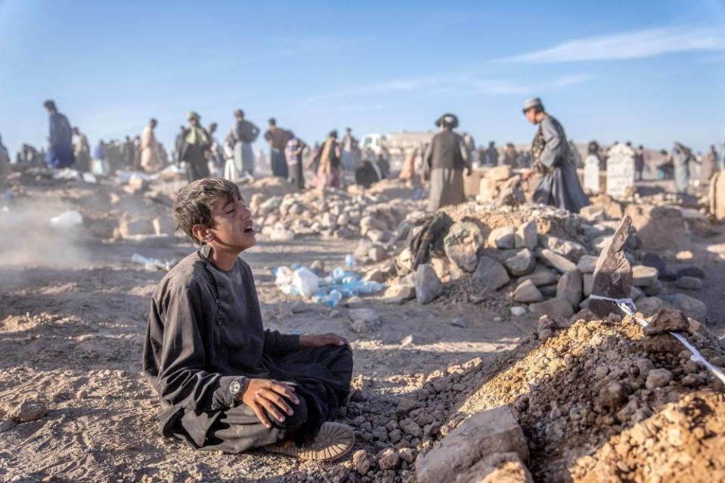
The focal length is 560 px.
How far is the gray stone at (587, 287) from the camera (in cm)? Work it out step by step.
Edge pixels: (587, 273), (587, 297)
Real size ≈ 21.6 cm
Size in the image = 297 − 273 = 24 px
Depth = focal length × real size / size in the image = 560 × 21.6 / 24 = 504.0 cm
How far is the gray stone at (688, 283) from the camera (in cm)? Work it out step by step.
Edge pixels: (675, 281), (703, 284)
Real size ≈ 29.4 cm
Size in the image = √((703 − 675)² + (284 − 281)²) = 28 px
Depth = focal length × real size / size in the image = 560 × 29.4 / 28 = 588.0 cm
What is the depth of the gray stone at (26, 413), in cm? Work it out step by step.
Edge pixels: (9, 415), (46, 407)
Real size ≈ 18.0 cm
Size in the image = √((46 − 9)² + (415 − 407)²) = 38 px
Depth = focal length × real size / size in the image = 560 × 18.0 / 38 = 265.3 cm
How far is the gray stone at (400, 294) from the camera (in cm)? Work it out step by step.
Edge pixels: (383, 293), (415, 293)
Real size ≈ 32.1 cm
Size in the image = 415 − 383 = 32 px
Depth = focal length × real size / size in the image = 560 × 32.1 / 32 = 561.8 cm
